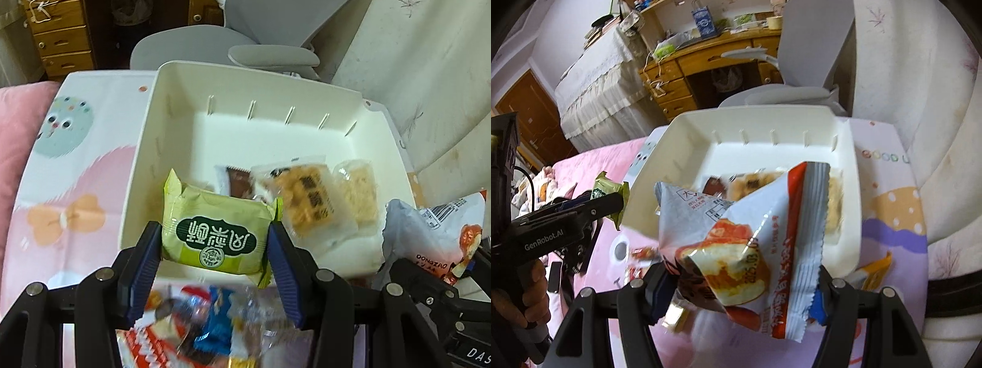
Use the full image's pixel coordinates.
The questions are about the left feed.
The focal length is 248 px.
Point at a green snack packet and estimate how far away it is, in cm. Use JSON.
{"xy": [217, 235], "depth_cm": 10.9}
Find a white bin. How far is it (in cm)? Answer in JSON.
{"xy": [253, 94], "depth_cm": 32.3}
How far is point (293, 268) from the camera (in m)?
0.08
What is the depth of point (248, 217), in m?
0.11
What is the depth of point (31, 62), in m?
1.03
